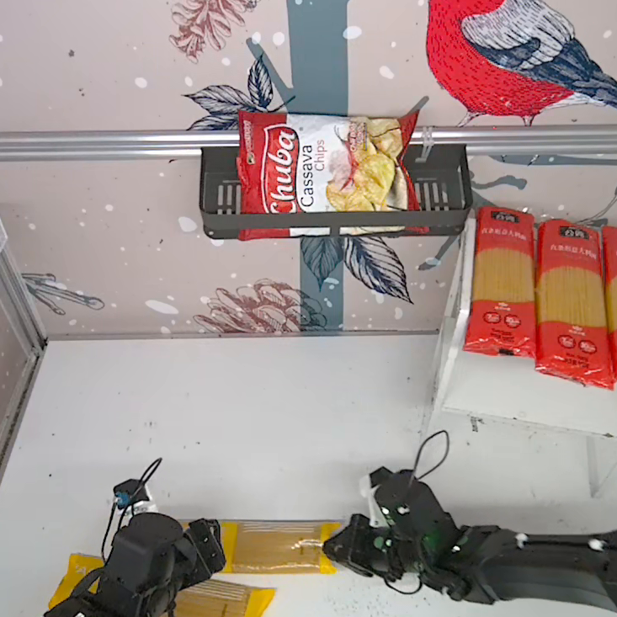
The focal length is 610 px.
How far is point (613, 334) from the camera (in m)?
0.75
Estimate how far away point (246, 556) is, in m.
0.91
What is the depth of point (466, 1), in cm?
83.4
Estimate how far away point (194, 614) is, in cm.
86.5
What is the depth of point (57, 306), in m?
1.23
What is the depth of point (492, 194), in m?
1.06
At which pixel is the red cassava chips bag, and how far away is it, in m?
(285, 162), 0.885 m
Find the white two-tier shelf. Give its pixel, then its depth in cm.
(614, 419), 90.1 cm
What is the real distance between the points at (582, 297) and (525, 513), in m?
0.38
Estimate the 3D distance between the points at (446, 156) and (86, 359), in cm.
78.5
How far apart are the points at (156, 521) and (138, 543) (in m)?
0.05
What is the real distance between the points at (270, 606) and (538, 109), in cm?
85.2
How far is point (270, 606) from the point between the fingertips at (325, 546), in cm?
11.5
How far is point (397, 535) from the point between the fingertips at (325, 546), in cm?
18.8
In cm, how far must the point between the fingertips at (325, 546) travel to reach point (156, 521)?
32.2
